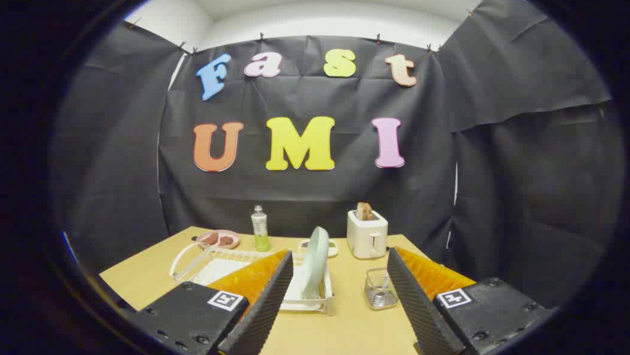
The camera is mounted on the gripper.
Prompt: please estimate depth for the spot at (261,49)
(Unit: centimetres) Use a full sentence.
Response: The distance from the camera to the spot at (261,49) is 92.4 centimetres.

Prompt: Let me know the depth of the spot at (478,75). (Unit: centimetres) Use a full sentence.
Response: Relative to the camera, the spot at (478,75) sits at a depth of 55.1 centimetres.

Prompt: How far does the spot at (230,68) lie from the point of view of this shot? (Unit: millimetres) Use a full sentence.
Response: From the lens, the spot at (230,68) is about 925 millimetres away.

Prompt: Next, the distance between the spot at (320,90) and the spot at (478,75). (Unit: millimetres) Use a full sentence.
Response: The segment joining the spot at (320,90) and the spot at (478,75) has a length of 868 millimetres.

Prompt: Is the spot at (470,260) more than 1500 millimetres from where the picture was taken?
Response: No

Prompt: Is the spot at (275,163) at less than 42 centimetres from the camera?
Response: No

